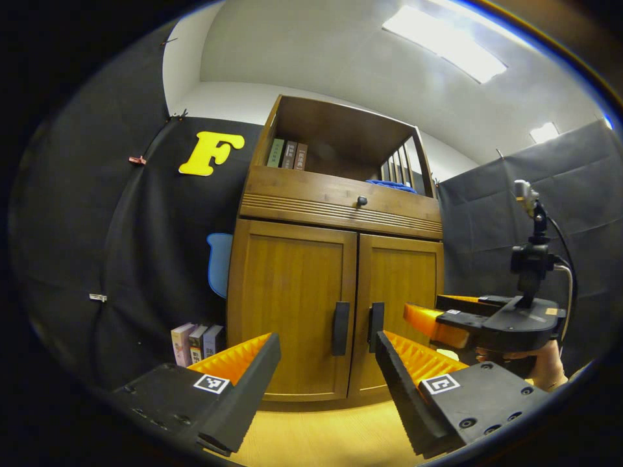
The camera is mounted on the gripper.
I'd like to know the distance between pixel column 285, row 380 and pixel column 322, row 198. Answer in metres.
I'd say 0.52 metres.
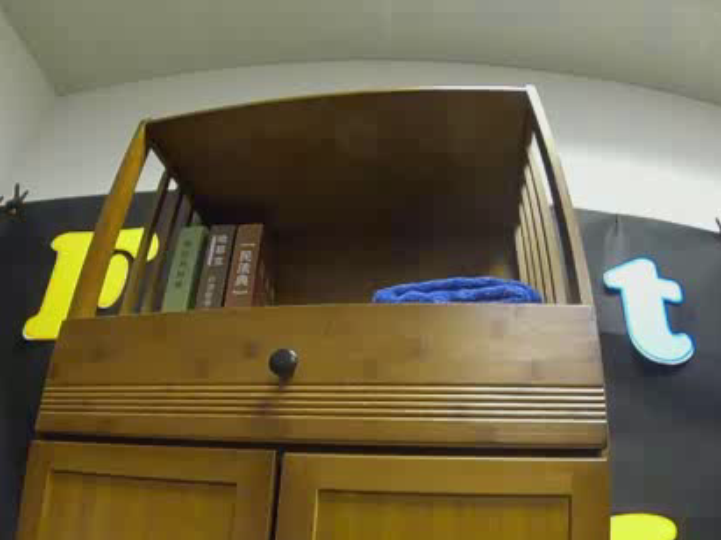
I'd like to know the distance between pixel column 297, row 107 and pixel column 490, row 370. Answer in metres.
I'd say 0.56 metres.
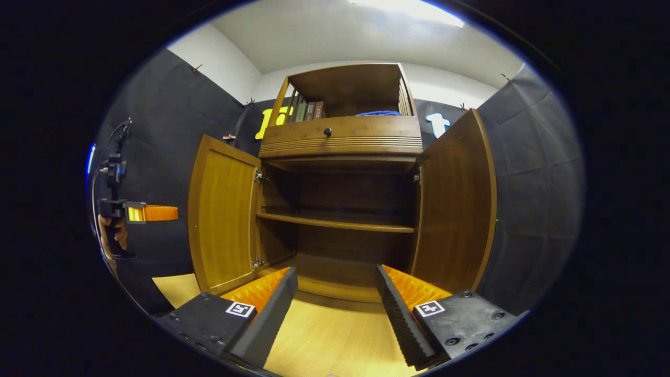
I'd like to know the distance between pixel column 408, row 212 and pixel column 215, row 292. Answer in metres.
I'd say 0.86 metres.
